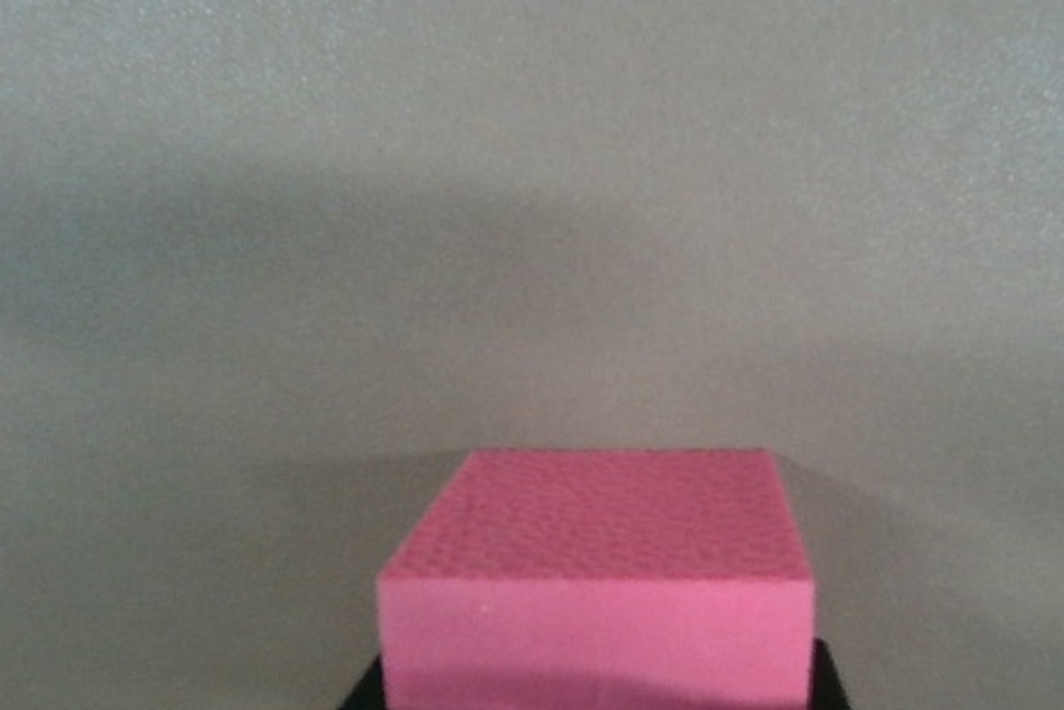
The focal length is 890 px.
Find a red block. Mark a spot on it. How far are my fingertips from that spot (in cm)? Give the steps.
Where the fingertips would meet: at (608, 705), depth ≈ 16.4 cm
Red block: at (598, 612), depth ≈ 12.3 cm
Forward = object depth − fingertip depth = 12.3 − 16.4 = -4.1 cm
Right of the fingertips ≈ 0.1 cm
Down from the fingertips ≈ -2.9 cm
Total distance = √(forward² + right² + down²) = √((-4.1)² + 0.1² + (-2.9)²) = 5.0 cm
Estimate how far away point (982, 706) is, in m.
0.181
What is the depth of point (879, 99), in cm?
16.0
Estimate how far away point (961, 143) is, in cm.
16.1
